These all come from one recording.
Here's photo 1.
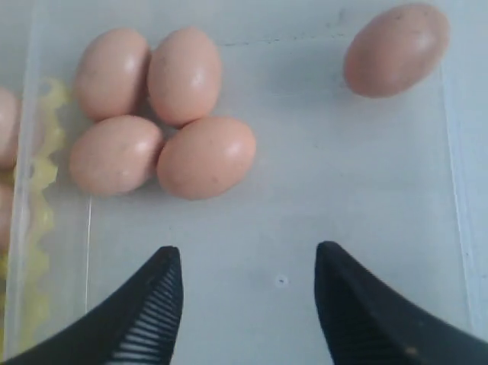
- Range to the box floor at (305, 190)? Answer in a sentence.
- It's roughly 23.2 centimetres from the lens.
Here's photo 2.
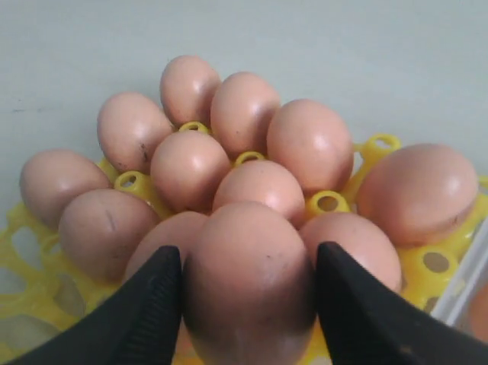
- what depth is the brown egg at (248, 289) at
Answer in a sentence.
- Its depth is about 9.9 centimetres.
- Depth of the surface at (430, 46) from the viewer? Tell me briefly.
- Roughly 30.2 centimetres.
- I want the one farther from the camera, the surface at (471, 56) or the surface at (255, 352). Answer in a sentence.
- The surface at (471, 56) is the farther one.
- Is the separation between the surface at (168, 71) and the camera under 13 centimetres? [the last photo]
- no
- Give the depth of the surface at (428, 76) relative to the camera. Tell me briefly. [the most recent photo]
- Somewhere near 28.1 centimetres.
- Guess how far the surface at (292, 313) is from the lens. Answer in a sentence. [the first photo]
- It's about 22.0 centimetres away.
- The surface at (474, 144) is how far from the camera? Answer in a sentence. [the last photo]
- I'd say 23.4 centimetres.
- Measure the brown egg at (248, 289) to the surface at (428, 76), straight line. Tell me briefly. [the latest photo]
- 24.8 centimetres
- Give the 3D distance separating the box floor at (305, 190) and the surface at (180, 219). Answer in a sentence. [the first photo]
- The distance is about 8.1 centimetres.
